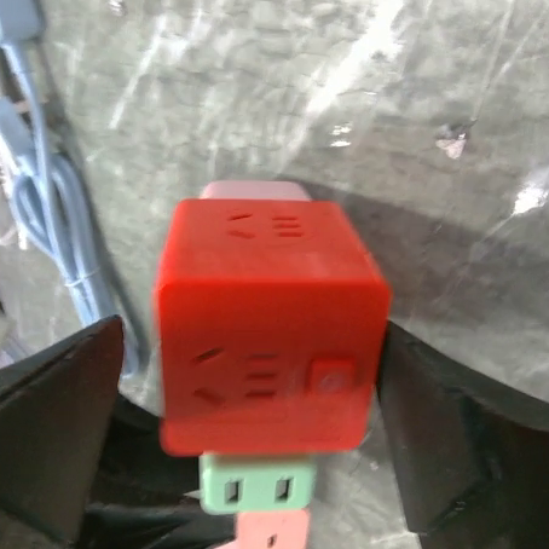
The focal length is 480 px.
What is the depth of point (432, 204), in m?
0.157
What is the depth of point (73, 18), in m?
0.257
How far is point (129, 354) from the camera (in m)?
0.361
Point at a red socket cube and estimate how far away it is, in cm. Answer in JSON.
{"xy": [272, 294], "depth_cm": 11.6}
